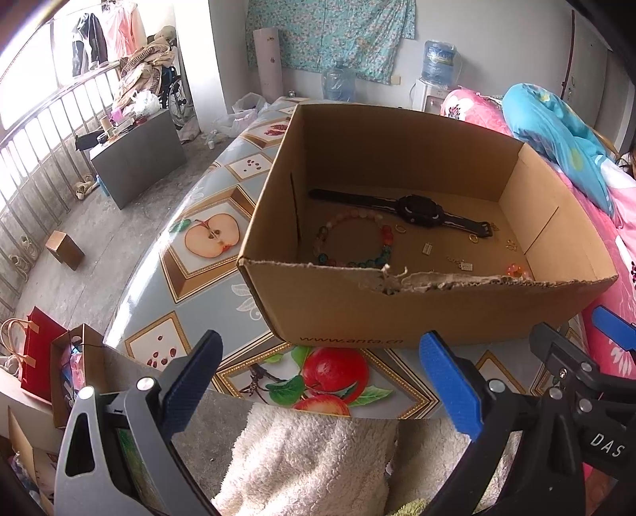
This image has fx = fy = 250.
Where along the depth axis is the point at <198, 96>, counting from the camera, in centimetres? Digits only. 130.9
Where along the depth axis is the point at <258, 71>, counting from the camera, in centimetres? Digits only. 143.9
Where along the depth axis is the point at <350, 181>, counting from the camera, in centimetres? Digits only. 30.5
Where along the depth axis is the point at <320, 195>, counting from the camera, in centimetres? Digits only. 29.4
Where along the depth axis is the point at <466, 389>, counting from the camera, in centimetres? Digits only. 6.4
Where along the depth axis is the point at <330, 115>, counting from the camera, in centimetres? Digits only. 23.4
